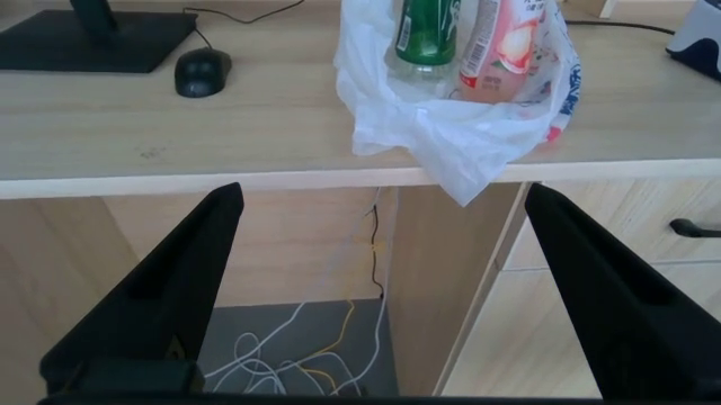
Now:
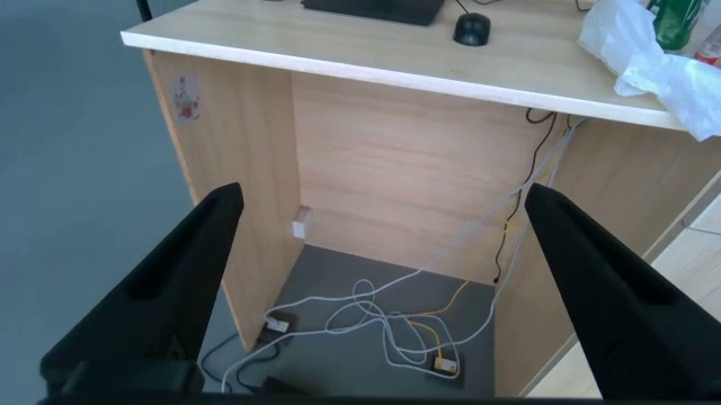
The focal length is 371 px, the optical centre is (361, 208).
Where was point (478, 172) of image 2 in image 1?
[327, 197]
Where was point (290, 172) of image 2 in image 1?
[107, 245]
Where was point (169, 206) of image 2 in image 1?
out of view
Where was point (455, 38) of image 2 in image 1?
[177, 89]
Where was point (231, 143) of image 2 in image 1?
out of view
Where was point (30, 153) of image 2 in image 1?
out of view
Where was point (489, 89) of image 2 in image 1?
[190, 179]
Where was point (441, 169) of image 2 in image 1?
[286, 202]
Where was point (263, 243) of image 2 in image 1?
hidden
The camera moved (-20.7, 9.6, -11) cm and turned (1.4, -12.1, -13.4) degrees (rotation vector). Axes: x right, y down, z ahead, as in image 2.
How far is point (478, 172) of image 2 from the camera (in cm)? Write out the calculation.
Same point in image 1: (327, 197)
Lens distortion: small
With the camera's turn undone = (327, 197) rotated by (-1.4, 12.1, 13.4) degrees = (407, 208)
Shift in x = 407 − 478 = -71 px
Pixels from centre = 407 − 361 = 46 px
Depth = (focal length × move right − pixels from centre × move ahead) / shift = (371 × (-20.7) − 46 × (-11)) / (-71) = (-7679.7 − (-506)) / (-71) = -7173.7 / (-71) = 101.0 cm
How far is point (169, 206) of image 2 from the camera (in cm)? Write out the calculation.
Same point in image 1: out of view, so can't triangulate
Estimated depth ≈ 154.6 cm
